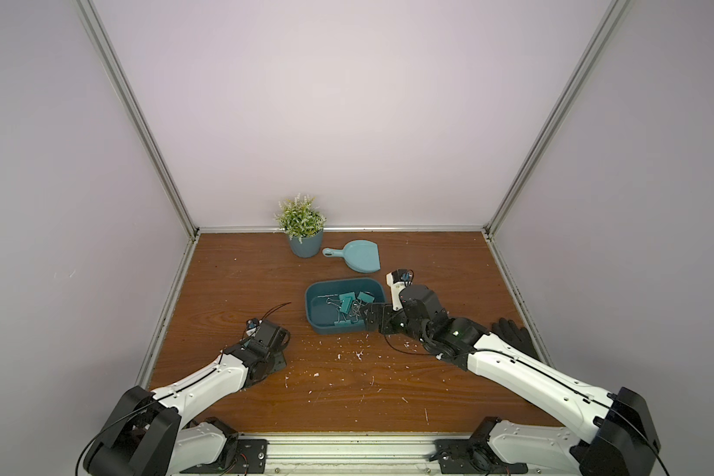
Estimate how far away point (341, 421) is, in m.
0.80
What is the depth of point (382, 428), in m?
0.80
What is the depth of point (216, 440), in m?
0.62
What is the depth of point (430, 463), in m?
0.74
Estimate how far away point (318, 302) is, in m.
1.02
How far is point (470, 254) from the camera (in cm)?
118.3
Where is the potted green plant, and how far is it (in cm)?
(299, 217), 102.9 cm
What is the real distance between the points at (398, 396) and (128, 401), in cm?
64.0
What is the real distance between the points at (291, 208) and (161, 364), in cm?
60.9
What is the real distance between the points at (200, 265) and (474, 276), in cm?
97.5
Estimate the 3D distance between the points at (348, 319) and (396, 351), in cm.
36.0
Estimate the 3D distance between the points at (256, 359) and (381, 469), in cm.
40.8
